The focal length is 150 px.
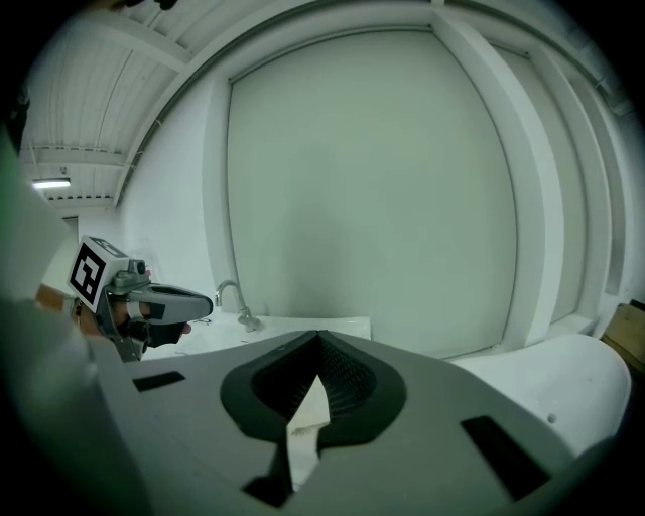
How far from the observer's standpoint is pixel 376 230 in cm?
62.9

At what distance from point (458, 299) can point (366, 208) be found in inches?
24.28

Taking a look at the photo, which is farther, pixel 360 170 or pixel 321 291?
pixel 321 291

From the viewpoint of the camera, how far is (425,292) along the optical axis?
23.71 inches

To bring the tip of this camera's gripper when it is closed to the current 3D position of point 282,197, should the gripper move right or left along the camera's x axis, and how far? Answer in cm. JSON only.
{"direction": "left", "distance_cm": 19.1}

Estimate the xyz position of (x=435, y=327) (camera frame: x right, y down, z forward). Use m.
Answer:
(0.561, 0.346, 0.605)

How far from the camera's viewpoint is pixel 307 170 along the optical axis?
67.7cm

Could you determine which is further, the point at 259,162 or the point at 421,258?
the point at 259,162

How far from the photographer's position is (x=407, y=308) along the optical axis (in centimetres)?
63.3

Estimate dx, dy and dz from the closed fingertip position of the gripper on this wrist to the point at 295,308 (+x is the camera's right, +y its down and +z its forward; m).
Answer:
(-0.132, 0.229, 0.682)

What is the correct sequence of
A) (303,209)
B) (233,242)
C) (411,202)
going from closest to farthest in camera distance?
(411,202) < (303,209) < (233,242)

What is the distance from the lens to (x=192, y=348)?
54.3 cm

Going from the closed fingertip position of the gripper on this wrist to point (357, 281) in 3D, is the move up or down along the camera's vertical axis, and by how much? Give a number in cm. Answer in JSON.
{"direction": "down", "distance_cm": 6.2}

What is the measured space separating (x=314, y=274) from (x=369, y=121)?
2.592 ft

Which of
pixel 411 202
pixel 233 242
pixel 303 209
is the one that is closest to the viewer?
pixel 411 202

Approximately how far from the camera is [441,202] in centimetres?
53.4

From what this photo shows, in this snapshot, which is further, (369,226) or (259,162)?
(259,162)

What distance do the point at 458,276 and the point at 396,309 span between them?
0.327 metres

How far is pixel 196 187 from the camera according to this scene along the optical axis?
701mm

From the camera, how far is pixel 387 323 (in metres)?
0.666

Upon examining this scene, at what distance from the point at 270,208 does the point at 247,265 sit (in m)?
0.365

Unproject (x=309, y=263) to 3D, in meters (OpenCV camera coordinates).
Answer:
(-0.057, 0.033, 0.734)

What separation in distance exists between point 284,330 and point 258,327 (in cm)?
13.1

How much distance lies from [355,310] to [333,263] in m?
0.254

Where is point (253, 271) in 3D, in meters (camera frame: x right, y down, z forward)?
(-0.398, 0.087, 0.841)

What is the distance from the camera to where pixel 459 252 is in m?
0.540

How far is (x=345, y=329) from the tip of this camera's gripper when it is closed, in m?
0.506
